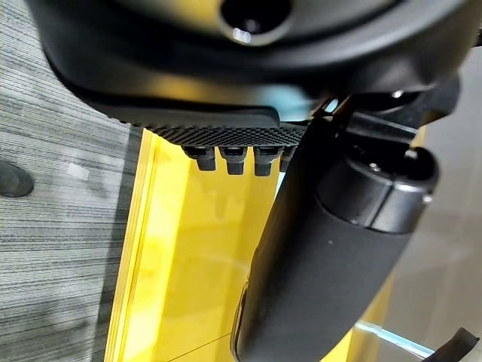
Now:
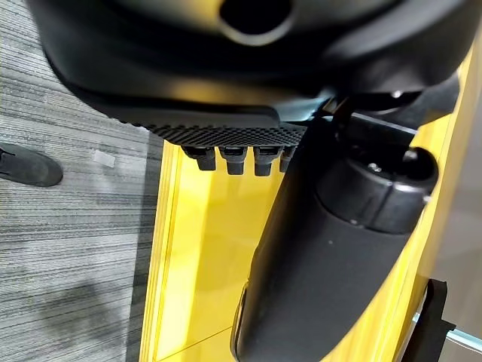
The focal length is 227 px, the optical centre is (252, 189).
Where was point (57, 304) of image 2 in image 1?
[17, 320]
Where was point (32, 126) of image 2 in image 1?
[6, 137]
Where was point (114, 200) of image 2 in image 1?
[86, 214]
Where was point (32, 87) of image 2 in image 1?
[10, 101]
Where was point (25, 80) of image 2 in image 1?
[4, 93]
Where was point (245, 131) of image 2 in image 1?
on the gripper
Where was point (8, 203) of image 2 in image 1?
out of view
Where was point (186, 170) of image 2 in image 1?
[160, 184]
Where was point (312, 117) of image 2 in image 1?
on the gripper
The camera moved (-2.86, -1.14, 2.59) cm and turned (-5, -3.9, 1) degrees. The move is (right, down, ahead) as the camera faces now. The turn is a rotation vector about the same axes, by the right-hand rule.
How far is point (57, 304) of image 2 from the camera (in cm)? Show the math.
Same point in image 1: (17, 320)
Lens distortion: too large to triangulate
Depth by eye: about 50.1 cm
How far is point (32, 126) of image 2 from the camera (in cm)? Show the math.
Same point in image 1: (6, 137)
Lens distortion: too large to triangulate
Depth by eye: about 42.5 cm
